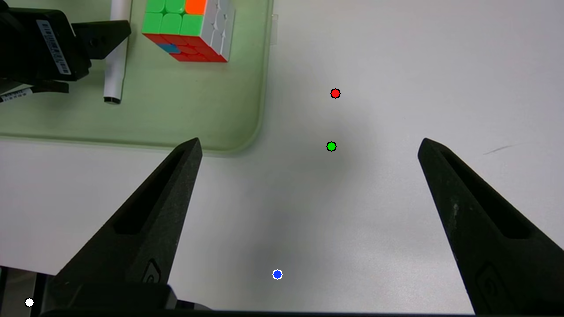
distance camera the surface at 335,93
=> about 25.8 centimetres
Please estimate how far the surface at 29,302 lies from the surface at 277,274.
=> about 40.4 centimetres
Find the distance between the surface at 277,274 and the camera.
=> about 25.5 centimetres
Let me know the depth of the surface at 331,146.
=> about 25.5 centimetres
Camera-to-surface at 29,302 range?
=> about 40.8 centimetres
